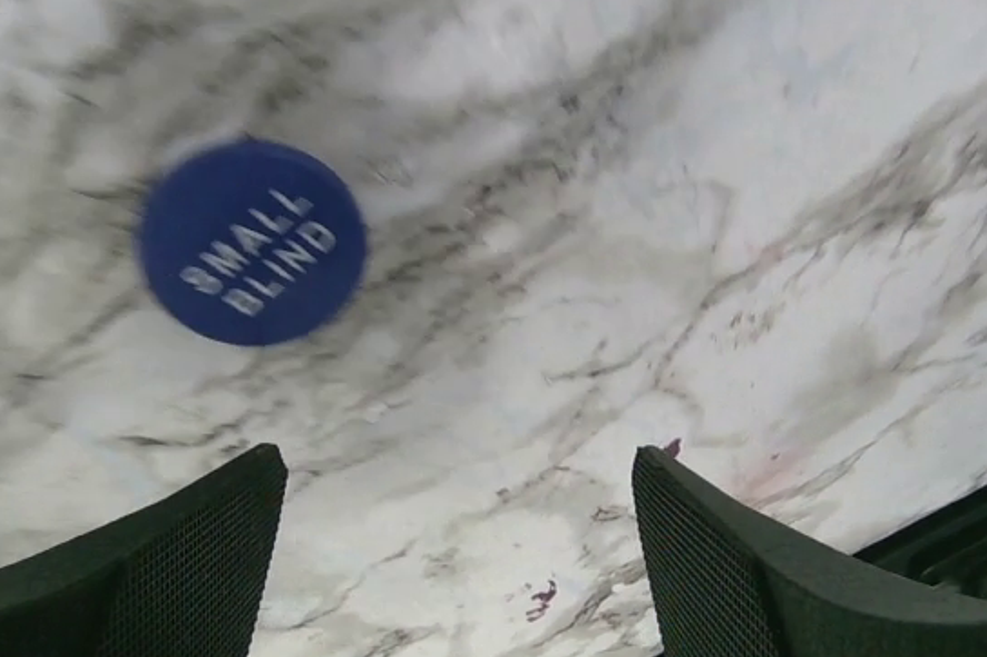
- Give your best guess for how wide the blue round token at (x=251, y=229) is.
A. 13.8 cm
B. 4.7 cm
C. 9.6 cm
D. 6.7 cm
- B.
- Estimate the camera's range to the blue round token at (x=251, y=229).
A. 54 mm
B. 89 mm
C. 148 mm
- C.
